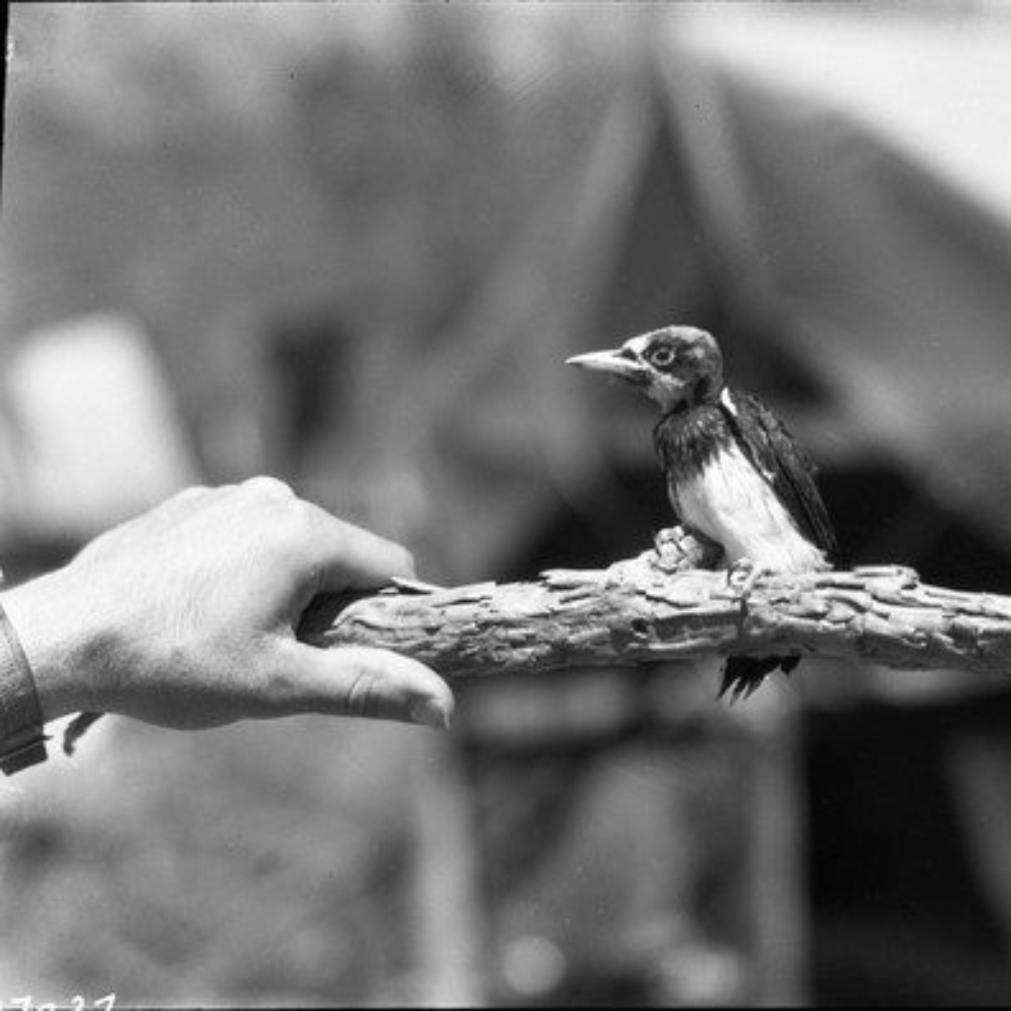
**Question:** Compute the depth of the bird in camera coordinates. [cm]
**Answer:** 104.8

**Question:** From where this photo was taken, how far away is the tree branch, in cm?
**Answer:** 99.6

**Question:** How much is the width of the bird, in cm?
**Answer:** 5.1

